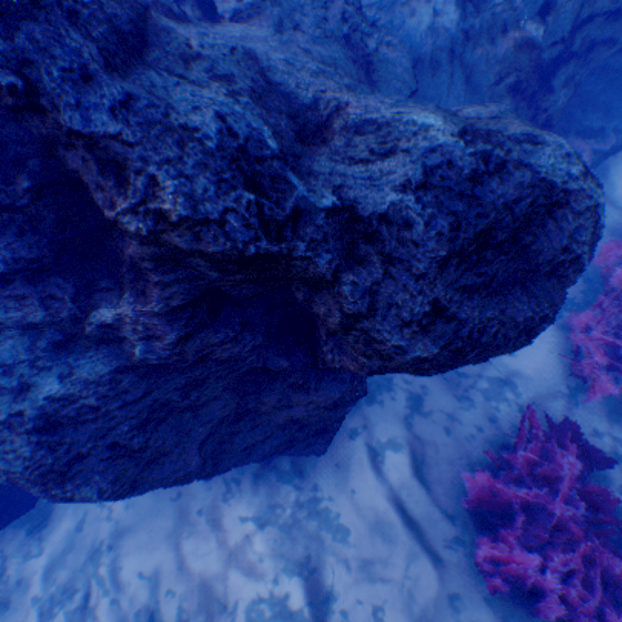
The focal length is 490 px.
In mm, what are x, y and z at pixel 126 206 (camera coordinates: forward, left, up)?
(2997, 1085, 619)

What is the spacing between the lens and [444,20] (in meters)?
5.83

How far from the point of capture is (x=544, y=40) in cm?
570

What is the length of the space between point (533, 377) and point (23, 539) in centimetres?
685

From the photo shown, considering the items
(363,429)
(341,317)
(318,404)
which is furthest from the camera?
(363,429)

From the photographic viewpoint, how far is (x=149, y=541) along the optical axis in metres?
5.61

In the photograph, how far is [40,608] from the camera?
5.53 meters

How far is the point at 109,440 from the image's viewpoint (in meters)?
4.06

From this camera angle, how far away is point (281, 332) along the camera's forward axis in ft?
14.1

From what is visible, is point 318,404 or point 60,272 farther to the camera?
point 318,404

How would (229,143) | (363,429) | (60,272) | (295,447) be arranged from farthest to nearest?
(363,429), (295,447), (60,272), (229,143)

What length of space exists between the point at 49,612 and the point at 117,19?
5.78 metres

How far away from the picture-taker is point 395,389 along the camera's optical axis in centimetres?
611

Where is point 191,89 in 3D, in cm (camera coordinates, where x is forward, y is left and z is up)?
(323, 76, 143)

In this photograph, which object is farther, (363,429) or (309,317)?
(363,429)

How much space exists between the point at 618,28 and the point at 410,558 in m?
6.95

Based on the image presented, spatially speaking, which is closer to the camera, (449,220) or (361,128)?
(449,220)

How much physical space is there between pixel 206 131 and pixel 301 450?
3.61 meters

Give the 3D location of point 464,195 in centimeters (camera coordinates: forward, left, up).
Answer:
(309, -99, 74)

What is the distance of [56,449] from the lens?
155 inches

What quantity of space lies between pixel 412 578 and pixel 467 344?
2.79 meters

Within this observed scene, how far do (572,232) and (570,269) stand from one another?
0.28 m

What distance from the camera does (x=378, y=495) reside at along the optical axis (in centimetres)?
535
